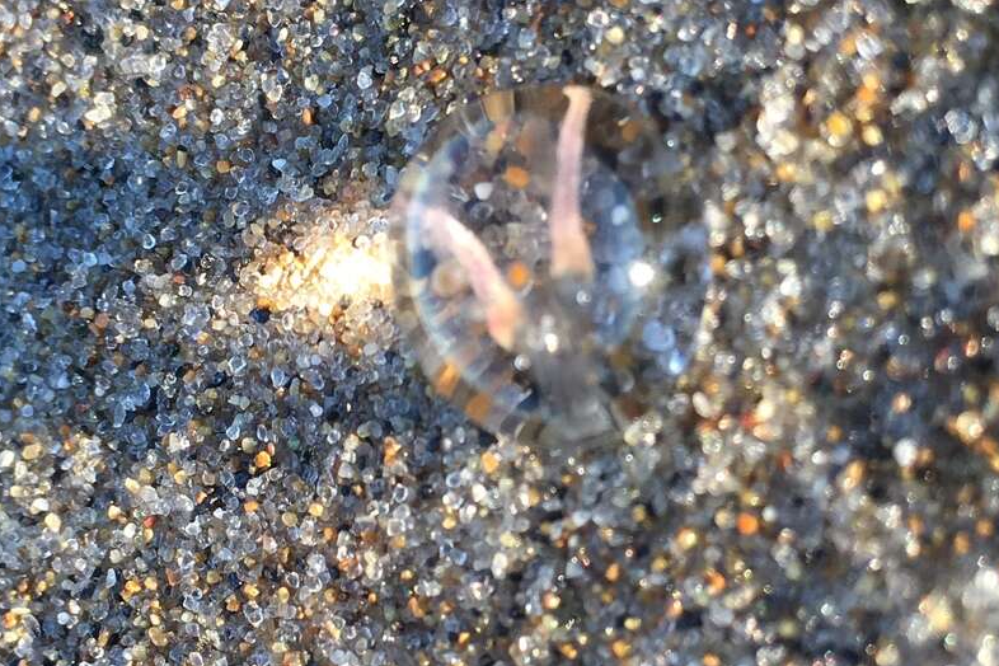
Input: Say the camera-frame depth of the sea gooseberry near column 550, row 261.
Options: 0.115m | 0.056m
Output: 0.115m
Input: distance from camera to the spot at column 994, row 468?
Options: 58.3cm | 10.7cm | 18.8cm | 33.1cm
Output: 10.7cm
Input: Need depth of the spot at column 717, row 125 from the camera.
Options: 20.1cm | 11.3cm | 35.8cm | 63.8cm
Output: 11.3cm
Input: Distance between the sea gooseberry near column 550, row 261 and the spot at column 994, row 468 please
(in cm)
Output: 1.9cm
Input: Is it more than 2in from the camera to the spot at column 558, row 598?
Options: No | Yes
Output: Yes
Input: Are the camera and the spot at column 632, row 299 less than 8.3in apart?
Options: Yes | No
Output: Yes
